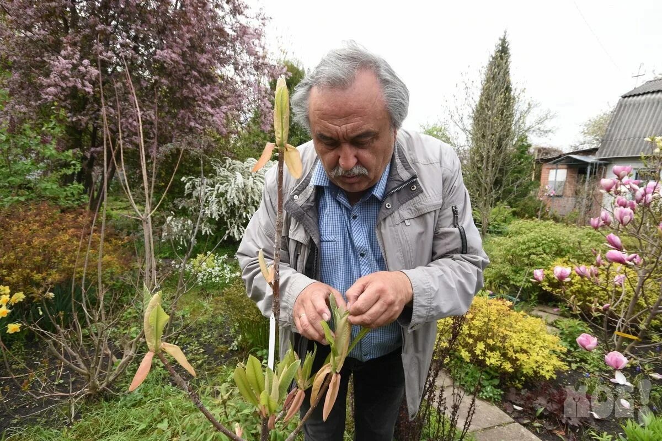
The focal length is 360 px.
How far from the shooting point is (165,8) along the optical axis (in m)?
5.24

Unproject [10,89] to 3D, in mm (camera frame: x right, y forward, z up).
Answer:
(-4416, 4957, 1811)

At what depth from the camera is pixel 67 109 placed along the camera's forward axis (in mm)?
5188

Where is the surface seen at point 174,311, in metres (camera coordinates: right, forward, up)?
(-1.21, 2.79, -0.70)

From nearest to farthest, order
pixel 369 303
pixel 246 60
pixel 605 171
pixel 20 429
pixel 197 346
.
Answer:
pixel 369 303
pixel 20 429
pixel 197 346
pixel 246 60
pixel 605 171

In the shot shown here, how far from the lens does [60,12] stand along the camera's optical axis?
489 cm

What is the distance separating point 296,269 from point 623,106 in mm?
17671

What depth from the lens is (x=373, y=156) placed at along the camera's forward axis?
121cm

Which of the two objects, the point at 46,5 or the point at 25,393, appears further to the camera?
the point at 46,5

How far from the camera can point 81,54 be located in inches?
198

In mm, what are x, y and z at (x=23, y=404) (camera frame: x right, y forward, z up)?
(-2386, 2799, -1434)

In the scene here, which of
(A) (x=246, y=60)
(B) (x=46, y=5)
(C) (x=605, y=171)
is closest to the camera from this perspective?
(B) (x=46, y=5)

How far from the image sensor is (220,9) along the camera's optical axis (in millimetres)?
6062

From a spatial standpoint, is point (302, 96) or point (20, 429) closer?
point (302, 96)

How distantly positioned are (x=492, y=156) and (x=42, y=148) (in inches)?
393

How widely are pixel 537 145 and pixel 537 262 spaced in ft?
70.5

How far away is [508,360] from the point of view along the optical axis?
3.19 metres

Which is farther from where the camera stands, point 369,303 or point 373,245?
point 373,245

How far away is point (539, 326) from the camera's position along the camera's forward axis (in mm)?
3436

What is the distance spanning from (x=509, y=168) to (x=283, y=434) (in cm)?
1092

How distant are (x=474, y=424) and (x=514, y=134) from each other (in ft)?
32.0

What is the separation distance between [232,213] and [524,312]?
5.45m

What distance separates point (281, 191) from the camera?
0.67m
